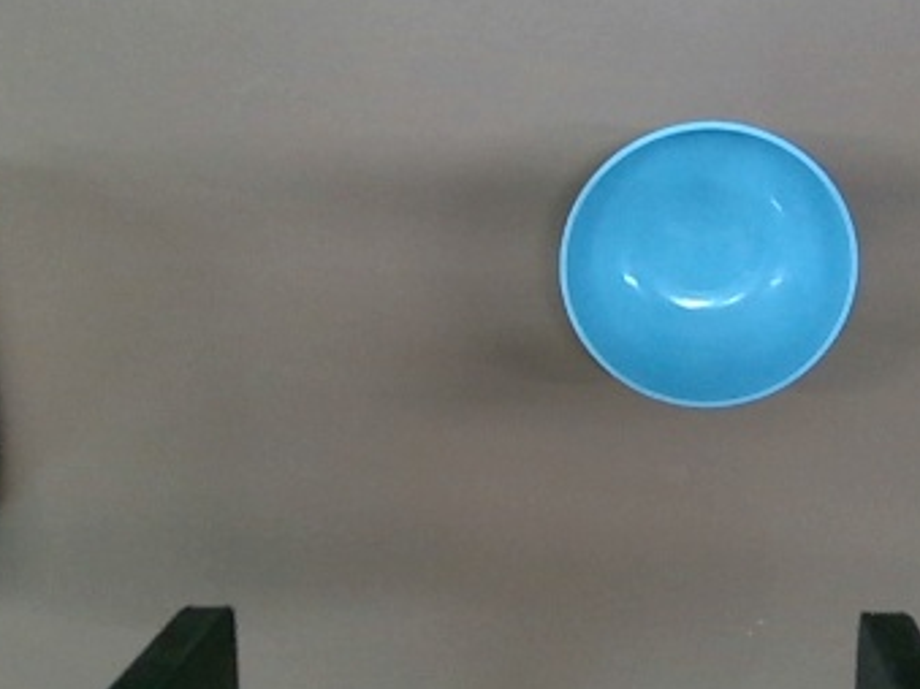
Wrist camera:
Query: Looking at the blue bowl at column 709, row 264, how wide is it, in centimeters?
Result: 14.0 centimeters
